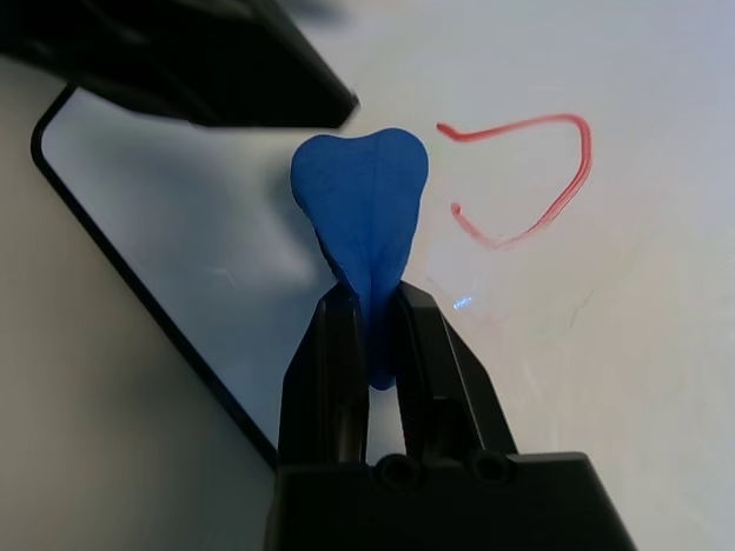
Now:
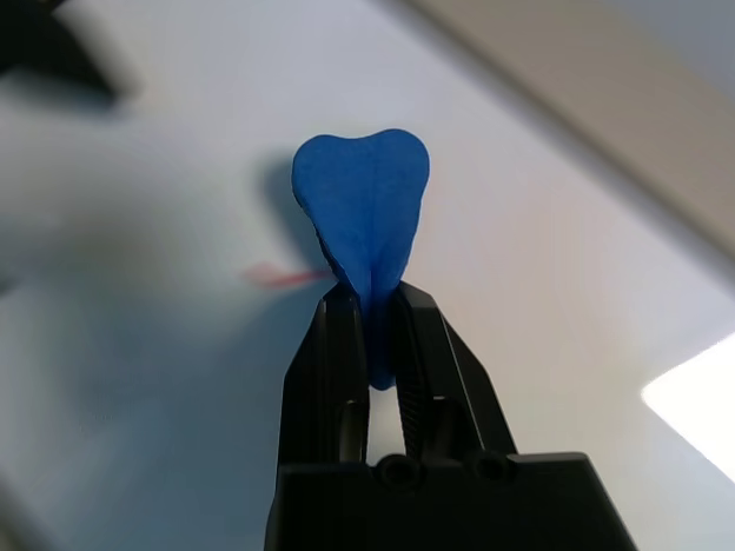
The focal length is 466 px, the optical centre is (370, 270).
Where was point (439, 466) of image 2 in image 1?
on the gripper
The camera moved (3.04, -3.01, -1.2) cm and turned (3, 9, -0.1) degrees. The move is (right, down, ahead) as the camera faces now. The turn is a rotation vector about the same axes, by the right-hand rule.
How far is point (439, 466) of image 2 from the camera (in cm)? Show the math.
Same point in image 1: it moves with the camera, so can't triangulate
Depth ≈ 6.9 cm
